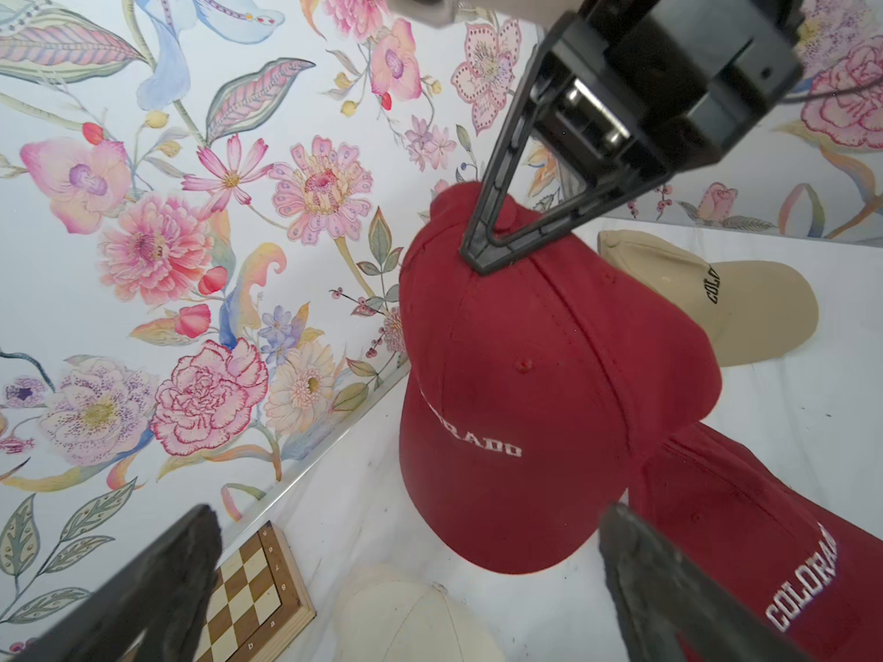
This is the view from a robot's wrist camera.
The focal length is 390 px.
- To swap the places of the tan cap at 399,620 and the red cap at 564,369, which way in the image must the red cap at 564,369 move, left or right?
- left
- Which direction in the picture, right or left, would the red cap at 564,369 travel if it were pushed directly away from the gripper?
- right
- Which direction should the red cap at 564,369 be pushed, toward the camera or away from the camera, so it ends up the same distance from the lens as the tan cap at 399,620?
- away from the camera
